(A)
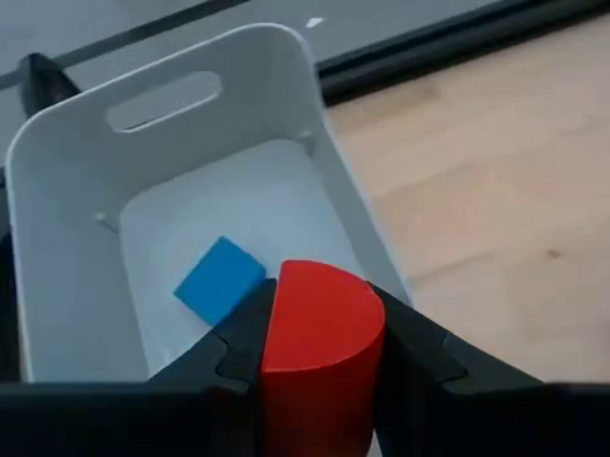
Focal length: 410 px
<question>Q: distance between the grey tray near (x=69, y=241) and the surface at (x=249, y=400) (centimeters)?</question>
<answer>17.2 cm</answer>
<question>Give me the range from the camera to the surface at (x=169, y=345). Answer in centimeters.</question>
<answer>21.5 cm</answer>
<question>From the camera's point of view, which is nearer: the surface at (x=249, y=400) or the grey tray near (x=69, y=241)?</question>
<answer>the surface at (x=249, y=400)</answer>
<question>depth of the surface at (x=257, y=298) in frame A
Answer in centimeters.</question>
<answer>9.2 cm</answer>
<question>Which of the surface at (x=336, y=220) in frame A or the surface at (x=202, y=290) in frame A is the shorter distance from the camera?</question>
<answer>the surface at (x=202, y=290) in frame A</answer>
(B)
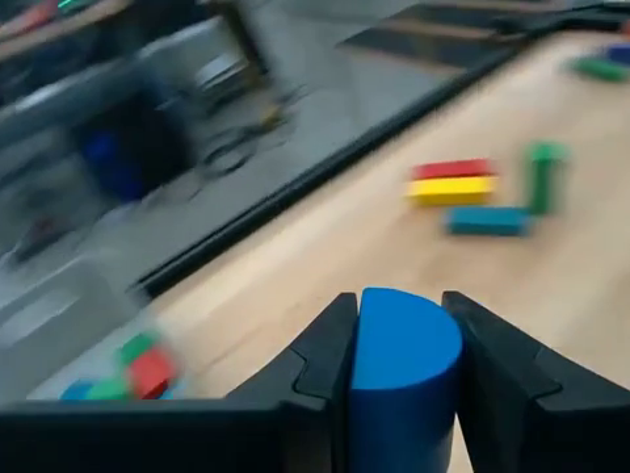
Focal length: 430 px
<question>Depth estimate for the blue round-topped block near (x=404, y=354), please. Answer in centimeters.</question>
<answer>7.8 cm</answer>
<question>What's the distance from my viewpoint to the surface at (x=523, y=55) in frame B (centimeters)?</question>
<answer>60.7 cm</answer>
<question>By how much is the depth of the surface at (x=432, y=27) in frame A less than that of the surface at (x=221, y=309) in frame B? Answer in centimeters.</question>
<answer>15.1 cm</answer>
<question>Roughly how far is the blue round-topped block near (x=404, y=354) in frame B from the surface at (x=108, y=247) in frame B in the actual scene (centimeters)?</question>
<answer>233.1 cm</answer>
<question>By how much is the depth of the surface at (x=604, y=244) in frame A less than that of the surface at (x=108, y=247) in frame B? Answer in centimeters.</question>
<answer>195.9 cm</answer>
